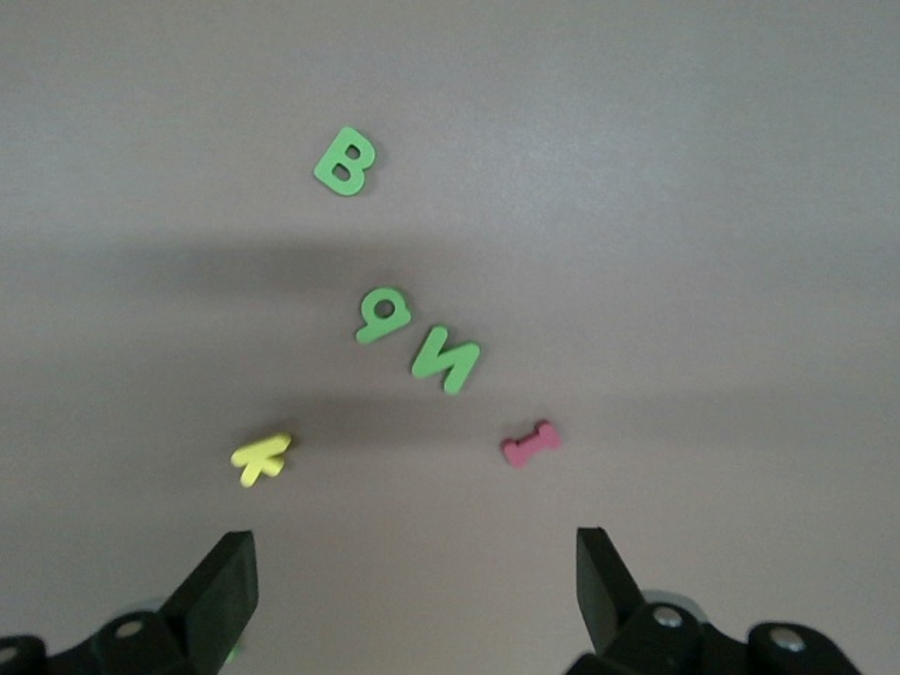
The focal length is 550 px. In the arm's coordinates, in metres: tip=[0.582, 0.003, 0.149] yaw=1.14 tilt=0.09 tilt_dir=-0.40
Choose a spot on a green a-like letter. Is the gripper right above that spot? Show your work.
Green a-like letter: at (384, 312)
Spot straight below the gripper: (430, 387)
Offset right in the picture ~ -0.025 m
Offset up in the picture ~ 0.044 m
Picture right, in the arm's axes = (cos(yaw), sin(yaw)) = (cos(1.14), sin(1.14)) = (0.418, 0.909)
Picture up, in the arm's axes = (-sin(yaw), cos(yaw)) = (-0.909, 0.418)
Move = offset right * picture right + offset up * picture up = -0.025 * (0.418, 0.909) + 0.044 * (-0.909, 0.418) = (-0.050, -0.004) m
Goal = tip + move = (0.582, 0.003) + (-0.050, -0.004) = (0.532, -0.001) m
Length of the move = sqrt((-0.050)**2 + (-0.004)**2) = 0.050 m
Lined up (within 0.02 m)? 0.050 >= 0.02, so no
